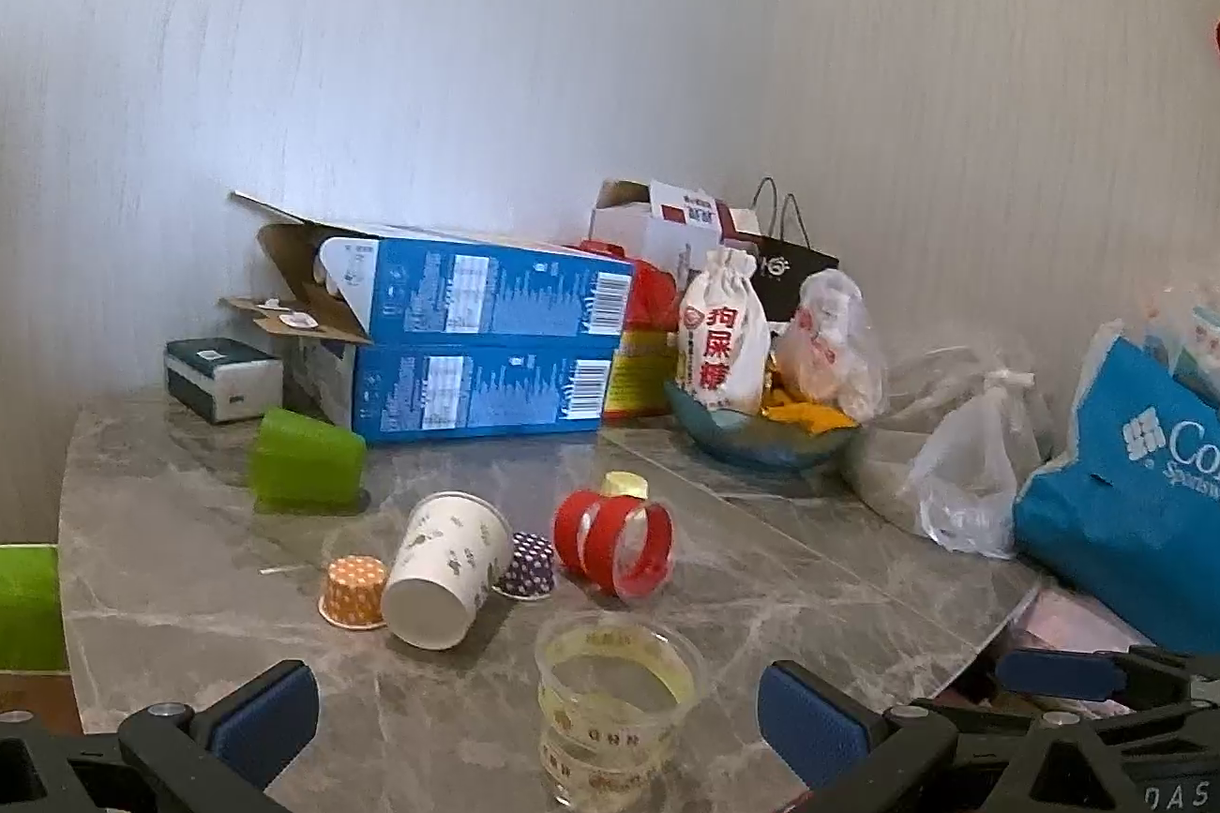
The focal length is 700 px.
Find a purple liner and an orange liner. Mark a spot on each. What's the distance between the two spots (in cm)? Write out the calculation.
Purple liner: pixel (527, 565), depth: about 47.9 cm
Orange liner: pixel (353, 591), depth: about 41.5 cm
Gap in the image plane: about 10.5 cm
Depth gap = 47.9 - 41.5 = 6.4 cm
Total distance = sqrt(gap in the image plane^2 + depth gap^2) = sqrt(10.5^2 + 6.4^2) = 12.3 cm
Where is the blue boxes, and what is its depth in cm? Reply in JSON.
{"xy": [480, 354], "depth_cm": 72.6}
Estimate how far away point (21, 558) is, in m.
0.478
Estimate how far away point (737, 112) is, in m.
1.101
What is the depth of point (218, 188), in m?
0.727
